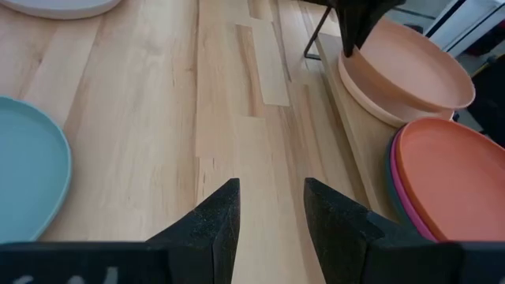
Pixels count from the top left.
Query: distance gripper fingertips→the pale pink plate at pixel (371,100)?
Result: approx. 10.4 inches
